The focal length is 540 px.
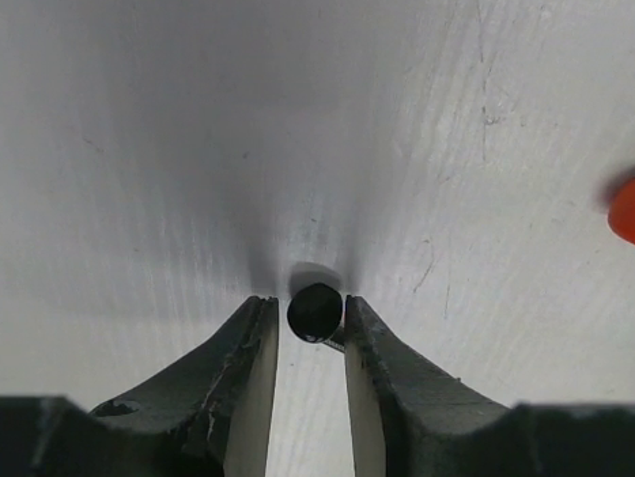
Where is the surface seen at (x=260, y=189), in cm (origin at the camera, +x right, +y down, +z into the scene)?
(-1.4, -1.2, 13.0)

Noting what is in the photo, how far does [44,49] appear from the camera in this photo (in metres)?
0.11

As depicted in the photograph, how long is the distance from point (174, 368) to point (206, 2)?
6.9 cm

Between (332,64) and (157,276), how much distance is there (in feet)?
0.25

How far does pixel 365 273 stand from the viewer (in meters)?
0.15

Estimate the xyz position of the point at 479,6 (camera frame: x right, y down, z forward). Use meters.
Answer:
(0.031, -0.045, 0.103)

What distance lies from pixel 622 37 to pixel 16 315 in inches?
6.84

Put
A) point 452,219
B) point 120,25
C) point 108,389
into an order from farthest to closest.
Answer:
point 108,389, point 452,219, point 120,25

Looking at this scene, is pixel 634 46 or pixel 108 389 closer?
pixel 634 46

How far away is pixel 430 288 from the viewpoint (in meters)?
0.15

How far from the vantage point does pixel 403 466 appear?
0.156ft

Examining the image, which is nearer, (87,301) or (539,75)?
(539,75)

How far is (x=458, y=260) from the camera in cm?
14.5

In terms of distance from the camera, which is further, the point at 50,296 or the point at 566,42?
the point at 50,296

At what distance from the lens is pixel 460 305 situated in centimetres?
15.7

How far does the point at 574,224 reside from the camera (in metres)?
0.14

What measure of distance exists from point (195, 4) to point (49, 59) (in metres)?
0.03

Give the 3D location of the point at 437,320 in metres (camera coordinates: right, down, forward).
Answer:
(0.036, 0.024, 0.160)

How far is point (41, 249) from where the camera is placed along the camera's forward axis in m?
0.14

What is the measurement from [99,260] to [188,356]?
63mm

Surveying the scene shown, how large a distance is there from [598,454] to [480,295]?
0.13 metres

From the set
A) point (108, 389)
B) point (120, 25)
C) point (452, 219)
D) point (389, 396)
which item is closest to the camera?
point (389, 396)

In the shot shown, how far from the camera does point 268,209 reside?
13.4cm
